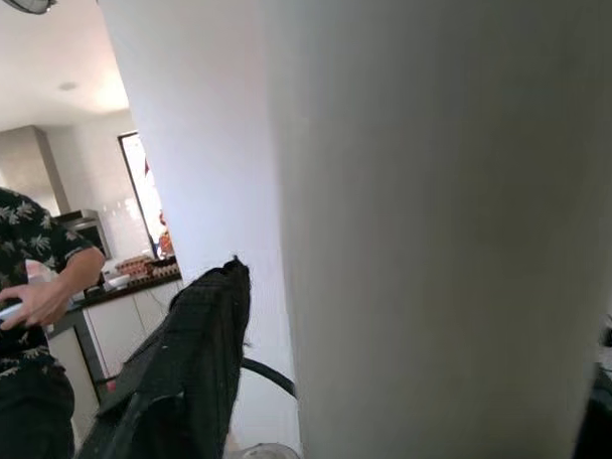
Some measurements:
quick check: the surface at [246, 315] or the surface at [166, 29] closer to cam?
the surface at [246, 315]
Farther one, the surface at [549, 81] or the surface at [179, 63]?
the surface at [179, 63]
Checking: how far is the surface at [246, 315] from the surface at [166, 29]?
88.8 cm
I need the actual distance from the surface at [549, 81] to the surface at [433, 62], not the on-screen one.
1.1 cm
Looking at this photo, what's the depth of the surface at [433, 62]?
3.9 cm
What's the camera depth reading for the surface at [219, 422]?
7.5 cm
